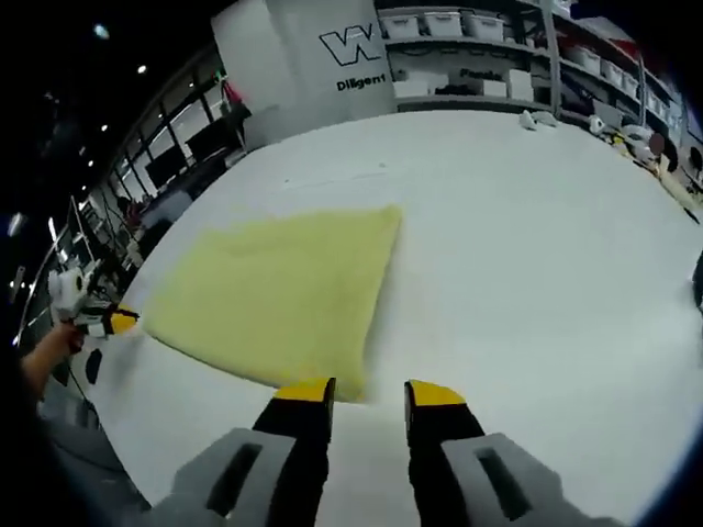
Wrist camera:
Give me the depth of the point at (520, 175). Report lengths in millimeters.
Around 285 millimeters

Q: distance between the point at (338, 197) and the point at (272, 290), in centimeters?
Around 18.2 centimeters

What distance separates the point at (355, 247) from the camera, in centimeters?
Around 23.9 centimeters

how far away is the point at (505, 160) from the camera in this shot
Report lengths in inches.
Around 12.9 inches

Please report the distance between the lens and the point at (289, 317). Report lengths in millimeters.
Around 203 millimeters

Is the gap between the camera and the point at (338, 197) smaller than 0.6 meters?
Yes

